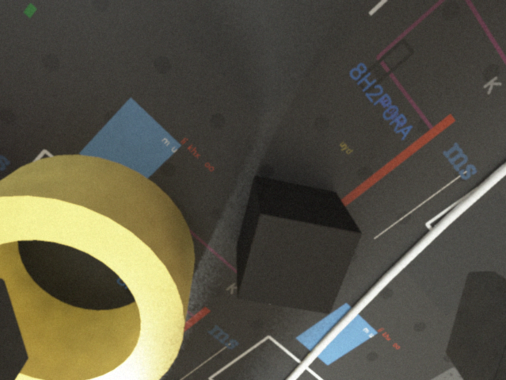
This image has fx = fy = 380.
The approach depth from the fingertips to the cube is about 56 mm.
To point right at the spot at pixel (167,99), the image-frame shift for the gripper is up.
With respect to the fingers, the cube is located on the right.
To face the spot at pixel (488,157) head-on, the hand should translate 123 mm right and 9 mm up.
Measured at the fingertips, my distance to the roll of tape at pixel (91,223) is 74 mm.
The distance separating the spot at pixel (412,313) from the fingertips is 167 mm.
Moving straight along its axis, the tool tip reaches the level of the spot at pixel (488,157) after 98 mm.
